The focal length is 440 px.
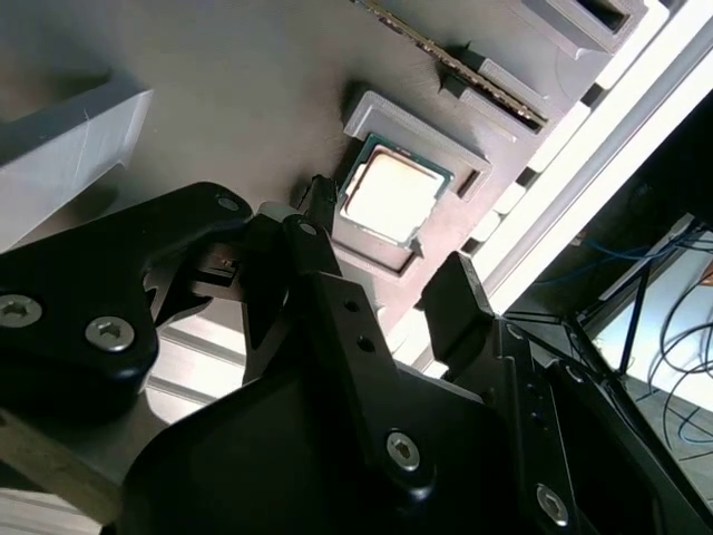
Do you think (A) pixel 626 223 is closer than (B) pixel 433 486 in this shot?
No

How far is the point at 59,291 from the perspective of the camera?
2.73 inches

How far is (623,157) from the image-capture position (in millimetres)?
190

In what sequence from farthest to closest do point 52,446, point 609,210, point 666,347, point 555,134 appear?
point 666,347, point 609,210, point 555,134, point 52,446

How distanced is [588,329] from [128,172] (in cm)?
132.4

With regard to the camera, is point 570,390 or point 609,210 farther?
point 609,210

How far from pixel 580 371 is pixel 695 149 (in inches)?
42.07

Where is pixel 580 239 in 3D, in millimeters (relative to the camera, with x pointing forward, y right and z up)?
(1207, 621, 68)

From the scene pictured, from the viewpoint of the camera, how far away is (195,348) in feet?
0.79

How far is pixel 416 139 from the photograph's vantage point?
6.51 inches

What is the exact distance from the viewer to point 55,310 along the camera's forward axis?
0.217ft

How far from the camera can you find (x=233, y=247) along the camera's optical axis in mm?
110

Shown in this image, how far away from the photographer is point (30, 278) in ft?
0.23

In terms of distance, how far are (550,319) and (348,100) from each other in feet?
4.29

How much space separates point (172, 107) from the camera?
165 mm

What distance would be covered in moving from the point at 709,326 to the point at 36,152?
1550mm

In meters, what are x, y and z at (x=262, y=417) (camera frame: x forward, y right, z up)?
(0.068, -0.014, -0.024)

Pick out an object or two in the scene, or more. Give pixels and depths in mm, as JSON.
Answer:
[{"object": "cpu", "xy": [390, 195], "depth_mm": 173}]
